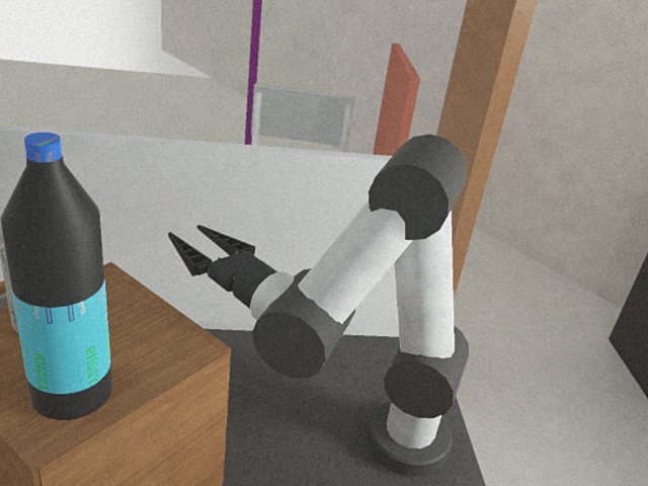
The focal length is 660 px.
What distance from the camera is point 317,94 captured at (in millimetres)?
2714

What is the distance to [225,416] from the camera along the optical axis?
35.34 inches

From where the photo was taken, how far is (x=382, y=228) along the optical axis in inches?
32.74

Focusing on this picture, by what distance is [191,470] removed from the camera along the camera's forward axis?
890 millimetres

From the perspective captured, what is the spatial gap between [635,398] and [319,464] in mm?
2055

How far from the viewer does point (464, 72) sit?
2057 millimetres

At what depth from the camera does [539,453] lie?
91.87 inches

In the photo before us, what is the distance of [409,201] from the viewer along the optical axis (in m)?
0.815

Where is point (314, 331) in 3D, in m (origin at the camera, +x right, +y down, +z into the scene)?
(-0.012, 0.110, 0.817)

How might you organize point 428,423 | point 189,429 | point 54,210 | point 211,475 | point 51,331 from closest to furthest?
point 54,210 < point 51,331 < point 189,429 < point 211,475 < point 428,423

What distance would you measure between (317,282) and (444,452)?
1.272ft

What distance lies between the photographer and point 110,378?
748 millimetres

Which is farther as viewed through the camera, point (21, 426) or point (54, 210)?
point (21, 426)

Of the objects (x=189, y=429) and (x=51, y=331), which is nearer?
(x=51, y=331)

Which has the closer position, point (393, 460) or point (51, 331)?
point (51, 331)

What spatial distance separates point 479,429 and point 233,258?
171.3cm

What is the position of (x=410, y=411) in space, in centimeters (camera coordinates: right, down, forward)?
(12.8, 24.9, 97.4)

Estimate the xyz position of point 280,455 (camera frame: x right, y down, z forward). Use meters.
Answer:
(-0.068, 0.333, 1.036)

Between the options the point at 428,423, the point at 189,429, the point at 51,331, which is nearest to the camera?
the point at 51,331

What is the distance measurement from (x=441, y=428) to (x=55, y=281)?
69.1 centimetres

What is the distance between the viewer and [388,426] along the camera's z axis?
1055 millimetres

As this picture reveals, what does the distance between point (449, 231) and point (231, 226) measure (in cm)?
58.7

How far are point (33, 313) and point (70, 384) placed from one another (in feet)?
0.317
